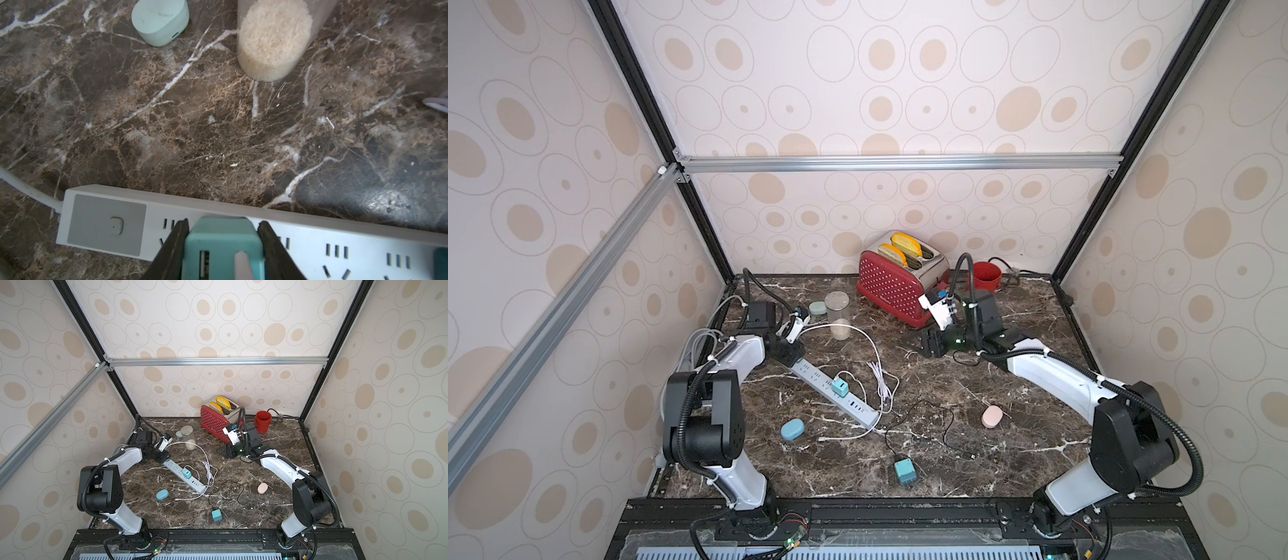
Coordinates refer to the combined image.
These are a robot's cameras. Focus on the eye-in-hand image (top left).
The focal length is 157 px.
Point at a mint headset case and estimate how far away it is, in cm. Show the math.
Pixel: (160, 21)
Edges: (132, 23), (188, 23)
Apparent span = 188 - 132 = 56 px
True span ≈ 5.5 cm
Distance = focal length · true span / apparent span = 157 · 5.5 / 56 = 15.4 cm
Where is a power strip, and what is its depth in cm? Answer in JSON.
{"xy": [340, 235], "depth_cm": 11.7}
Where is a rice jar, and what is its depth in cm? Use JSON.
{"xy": [273, 41], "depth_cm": 11.8}
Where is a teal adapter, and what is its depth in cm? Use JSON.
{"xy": [222, 241], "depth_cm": 7.6}
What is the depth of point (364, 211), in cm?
14.5
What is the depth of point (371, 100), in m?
0.15
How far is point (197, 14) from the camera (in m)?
0.18
